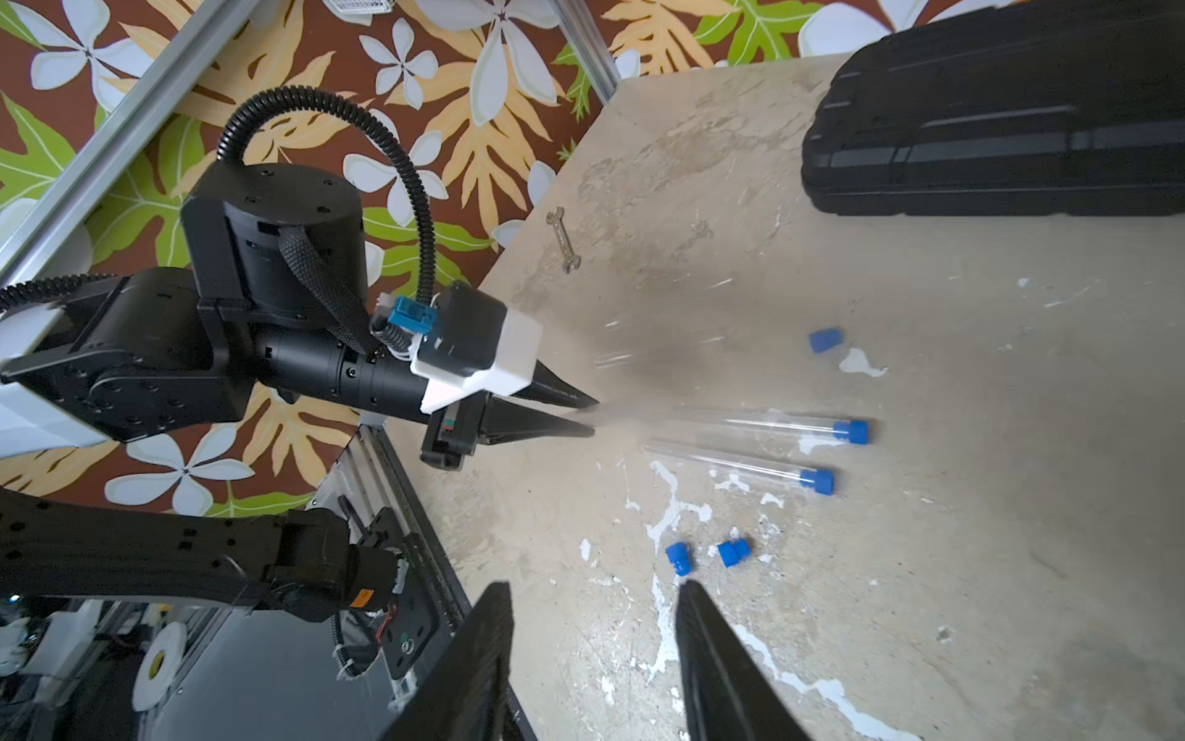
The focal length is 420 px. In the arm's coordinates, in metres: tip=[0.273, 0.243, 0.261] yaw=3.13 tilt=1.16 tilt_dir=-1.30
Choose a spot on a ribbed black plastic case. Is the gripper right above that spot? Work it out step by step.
Ribbed black plastic case: at (994, 147)
Where the gripper would land: (799, 656)
Error right in the image ≈ 0.203 m
Error up in the image ≈ 0.258 m
Image right, in the arm's axes = (cos(yaw), sin(yaw)) = (cos(3.13), sin(3.13)) = (-1.000, 0.012)
Image up, in the arm's axes = (-sin(yaw), cos(yaw)) = (-0.012, -1.000)
Move = error right × image right + error up × image up = 0.203 × (-1.000, 0.012) + 0.258 × (-0.012, -1.000) = (-0.206, -0.256) m
Goal = tip + move = (0.273, 0.243) + (-0.206, -0.256) = (0.067, -0.013) m
Length of the move = √((-0.206)² + (-0.256)²) = 0.329 m
Lined up (within 0.02 m)? 0.329 ≥ 0.02, so no
